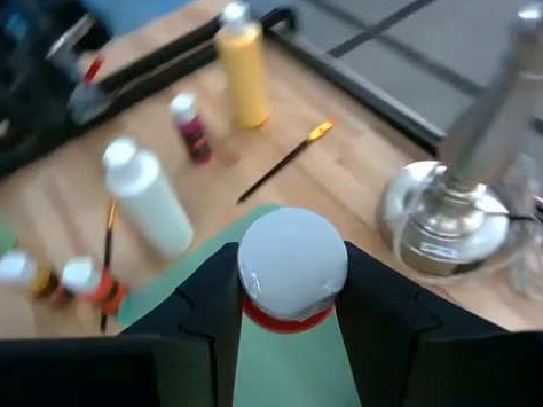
The span of the white cap seen at (81, 274) from edge to edge is 3.1 cm.
The small red paint bottle seen at (183, 109) lies at roughly 42.8 cm from the camera.
